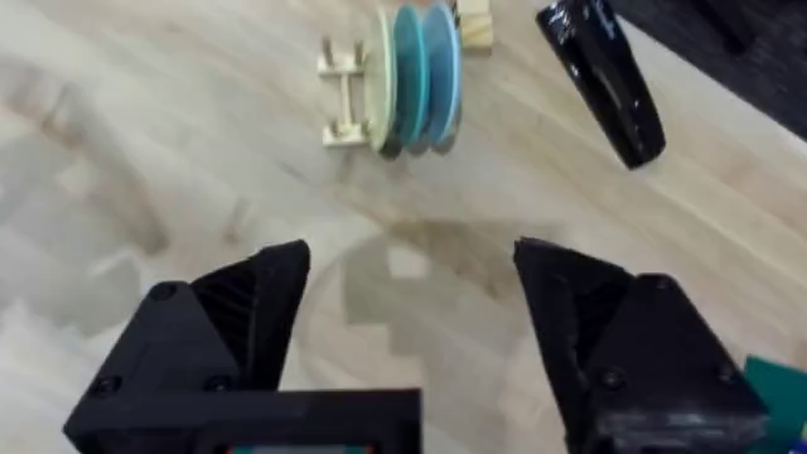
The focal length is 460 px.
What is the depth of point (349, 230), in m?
0.441
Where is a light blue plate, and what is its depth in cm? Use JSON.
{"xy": [441, 32], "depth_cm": 34.1}
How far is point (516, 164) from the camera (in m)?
0.456
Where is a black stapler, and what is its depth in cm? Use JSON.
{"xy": [578, 24], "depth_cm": 42.2}
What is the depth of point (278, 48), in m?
0.443
